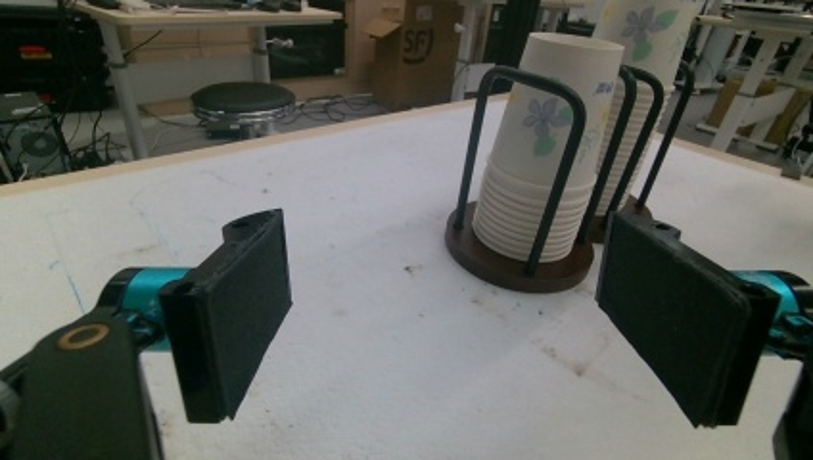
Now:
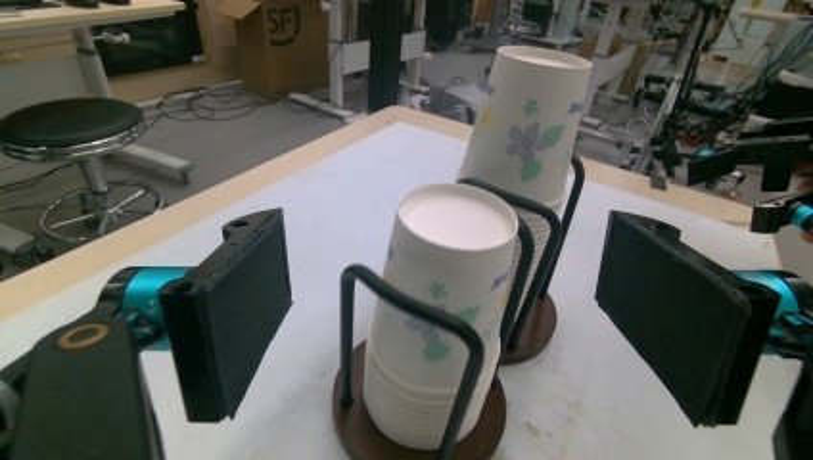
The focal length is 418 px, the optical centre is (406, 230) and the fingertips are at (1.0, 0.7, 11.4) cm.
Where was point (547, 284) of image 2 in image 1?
[644, 198]
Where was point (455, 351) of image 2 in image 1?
[559, 144]
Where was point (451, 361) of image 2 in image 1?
[553, 156]
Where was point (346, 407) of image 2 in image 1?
[458, 229]
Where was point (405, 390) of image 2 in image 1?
[512, 188]
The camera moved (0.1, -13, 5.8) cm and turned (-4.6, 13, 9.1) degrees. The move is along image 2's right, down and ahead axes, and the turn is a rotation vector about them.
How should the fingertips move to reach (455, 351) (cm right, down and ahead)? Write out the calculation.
Match in image 1: (559, 144)
Lens distortion: small
Without the rotation = (559, 144) rotated by (4.6, -13, -9.1) degrees = (443, 98)
Shift in y = 98 - 351 = -253 px
Pixels from centre = 98 - 230 = -132 px
Depth = (focal length × move down - pixels from centre × move ahead) / shift = (418 × (-13) - (-132) × 5.8) / (-253) = (-5434 - (-765.6)) / (-253) = -4668.4 / (-253) = 18.5 cm
Right of the camera = (x - centre x) × depth / focal length = (455 - 406) × 18.5 / 418 = 2.2 cm
Down from the camera = (y - centre y) × depth / focal length = (351 - 230) × 18.5 / 418 = 5.4 cm
Offset = (right, down, depth) - fingertips = (2.2, 5.4, 18.5) - (1.0, 0.7, 11.4) = (1.2, 4.7, 7.1) cm
Is that point where the fingertips would close? no
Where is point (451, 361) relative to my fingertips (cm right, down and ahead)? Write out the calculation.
Match in image 1: (553, 156)
Lens distortion: small
Without the rotation = (553, 156) rotated by (4.6, -13, -9.1) degrees = (439, 111)
Shift in y = 111 - 361 = -250 px
Pixels from centre = 111 - 230 = -119 px
Depth = (focal length × move down - pixels from centre × move ahead) / shift = (418 × (-13) - (-119) × 5.8) / (-250) = (-5434 - (-690.2)) / (-250) = -4743.8 / (-250) = 19.0 cm
Right of the camera = (x - centre x) × depth / focal length = (451 - 406) × 19.0 / 418 = 2.0 cm
Down from the camera = (y - centre y) × depth / focal length = (361 - 230) × 19.0 / 418 = 6.0 cm
Offset = (right, down, depth) - fingertips = (2.0, 6.0, 19.0) - (1.0, 0.7, 11.4) = (1.0, 5.3, 7.6) cm
Is that point where the fingertips would close? no
